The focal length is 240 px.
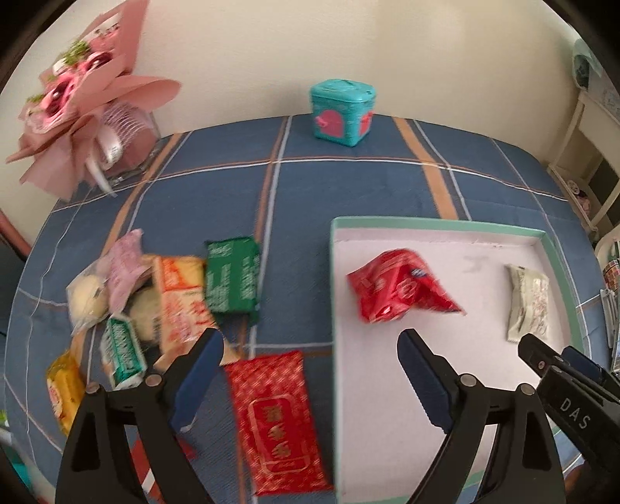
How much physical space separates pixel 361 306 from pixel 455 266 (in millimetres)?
122

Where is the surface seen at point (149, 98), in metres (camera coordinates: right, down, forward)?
(-0.200, -0.210, 0.191)

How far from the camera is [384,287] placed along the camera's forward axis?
151 millimetres

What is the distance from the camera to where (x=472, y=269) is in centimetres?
20.3

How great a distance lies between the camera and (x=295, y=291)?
0.20m

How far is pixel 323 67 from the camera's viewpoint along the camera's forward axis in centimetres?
29.8

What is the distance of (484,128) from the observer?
1.140 feet

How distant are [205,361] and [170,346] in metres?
0.07

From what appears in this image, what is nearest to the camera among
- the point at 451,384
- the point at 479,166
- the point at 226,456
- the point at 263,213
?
the point at 451,384

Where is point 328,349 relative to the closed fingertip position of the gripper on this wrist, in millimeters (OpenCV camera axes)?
(15, 30, 47)

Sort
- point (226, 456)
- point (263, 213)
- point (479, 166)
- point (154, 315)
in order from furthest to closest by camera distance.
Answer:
point (479, 166)
point (263, 213)
point (154, 315)
point (226, 456)

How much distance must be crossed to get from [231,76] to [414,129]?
339 millimetres

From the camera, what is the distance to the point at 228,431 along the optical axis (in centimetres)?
14.5

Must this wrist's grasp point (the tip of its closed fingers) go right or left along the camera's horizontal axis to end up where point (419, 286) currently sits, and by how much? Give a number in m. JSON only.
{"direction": "right", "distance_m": 0.075}

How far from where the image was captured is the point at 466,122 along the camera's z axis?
34.7 centimetres

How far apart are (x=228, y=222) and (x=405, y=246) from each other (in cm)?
18.4

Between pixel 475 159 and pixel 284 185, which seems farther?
pixel 475 159

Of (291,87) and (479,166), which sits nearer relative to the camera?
(479,166)

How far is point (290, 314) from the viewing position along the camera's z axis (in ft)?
0.64

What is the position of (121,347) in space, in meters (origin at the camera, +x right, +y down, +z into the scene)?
(-0.152, 0.065, 0.140)

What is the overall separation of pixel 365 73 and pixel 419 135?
0.14m

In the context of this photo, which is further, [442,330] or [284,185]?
[284,185]

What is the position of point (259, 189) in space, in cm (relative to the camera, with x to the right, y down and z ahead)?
(-5.8, -9.1, 26.6)

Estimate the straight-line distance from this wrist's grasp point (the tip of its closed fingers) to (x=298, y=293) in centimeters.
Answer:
7.3

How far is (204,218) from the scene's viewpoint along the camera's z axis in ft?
0.81

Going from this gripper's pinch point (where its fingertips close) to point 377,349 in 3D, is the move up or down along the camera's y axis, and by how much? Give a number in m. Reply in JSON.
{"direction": "down", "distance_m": 0.030}

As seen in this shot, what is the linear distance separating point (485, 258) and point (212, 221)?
304mm
